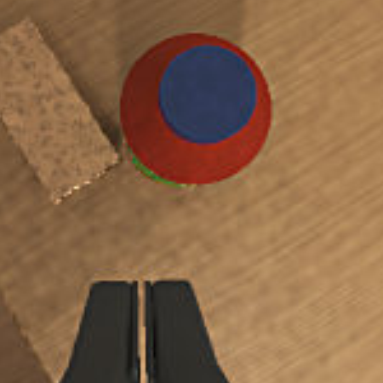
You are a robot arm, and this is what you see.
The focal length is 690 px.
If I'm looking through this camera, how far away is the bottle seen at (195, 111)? 8.2 inches, roughly.
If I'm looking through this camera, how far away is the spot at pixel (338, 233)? 13.5 inches, roughly.
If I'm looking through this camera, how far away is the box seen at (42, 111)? 12.0 inches, roughly.
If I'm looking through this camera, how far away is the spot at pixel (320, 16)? 13.4 inches, roughly.
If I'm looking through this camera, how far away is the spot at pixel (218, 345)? 13.2 inches, roughly.
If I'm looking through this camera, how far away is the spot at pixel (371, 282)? 13.5 inches, roughly.
